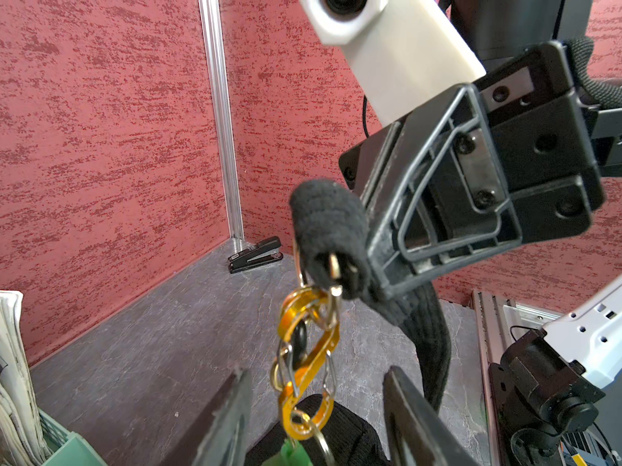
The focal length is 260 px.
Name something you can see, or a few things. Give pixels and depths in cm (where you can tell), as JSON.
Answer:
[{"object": "black stapler", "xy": [254, 254], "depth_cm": 71.4}, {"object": "orange metal clasp", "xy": [303, 362]}]

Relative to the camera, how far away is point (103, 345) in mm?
503

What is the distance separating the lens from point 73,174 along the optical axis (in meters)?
0.487

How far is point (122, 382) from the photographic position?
44.0cm

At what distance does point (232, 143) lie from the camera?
0.794 metres

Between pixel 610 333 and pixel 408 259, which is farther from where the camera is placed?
pixel 610 333

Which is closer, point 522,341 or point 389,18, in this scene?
point 389,18

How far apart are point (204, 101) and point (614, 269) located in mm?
999

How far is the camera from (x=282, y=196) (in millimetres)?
790

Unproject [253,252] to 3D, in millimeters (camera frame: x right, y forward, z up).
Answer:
(-155, 712, -50)

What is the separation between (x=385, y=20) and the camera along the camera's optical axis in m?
0.109

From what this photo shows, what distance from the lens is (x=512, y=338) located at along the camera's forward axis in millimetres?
518

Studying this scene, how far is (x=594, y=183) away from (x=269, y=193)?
2.486 feet

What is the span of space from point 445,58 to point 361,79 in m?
0.038

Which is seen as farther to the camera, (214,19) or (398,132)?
(214,19)

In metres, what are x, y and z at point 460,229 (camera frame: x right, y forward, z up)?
(0.061, 0.105, 0.001)

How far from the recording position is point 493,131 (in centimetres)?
10.3

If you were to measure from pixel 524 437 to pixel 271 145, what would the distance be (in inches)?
29.23
